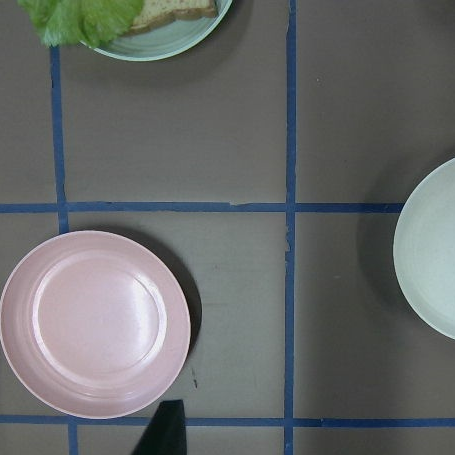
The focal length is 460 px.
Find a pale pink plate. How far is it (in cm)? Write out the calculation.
Position in the image: (95, 314)
Edge pixels: (94, 231), (94, 417)
Span in pixels = 417 - 231 = 186 px
Physical span ≈ 20.3 cm
Distance from the camera = focal length × physical span / span in pixels = 460 × 20.3 / 186 = 50.2 cm
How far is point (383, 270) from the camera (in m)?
0.502
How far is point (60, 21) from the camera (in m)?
0.438
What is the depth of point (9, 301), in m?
0.493
